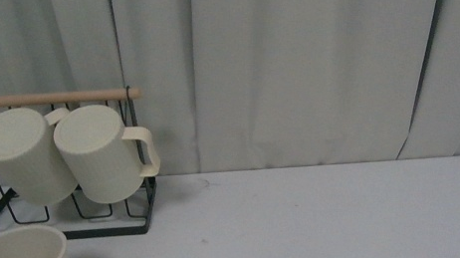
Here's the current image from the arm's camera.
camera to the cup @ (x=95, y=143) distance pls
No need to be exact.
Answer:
43 centimetres.
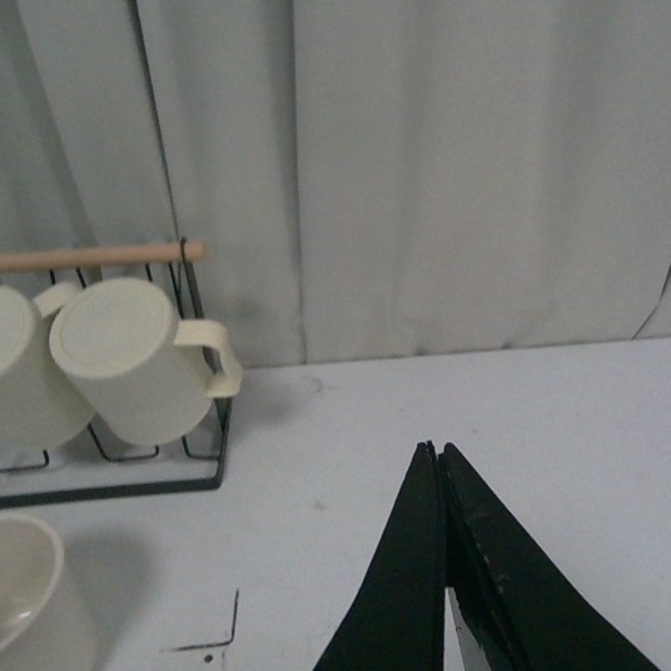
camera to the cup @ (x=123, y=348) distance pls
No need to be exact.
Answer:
35 centimetres.
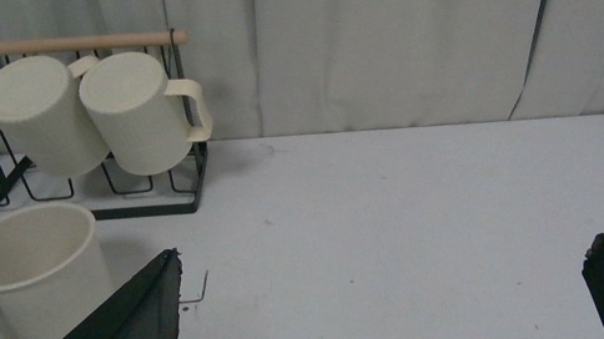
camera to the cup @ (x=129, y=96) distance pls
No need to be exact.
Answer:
43 centimetres.
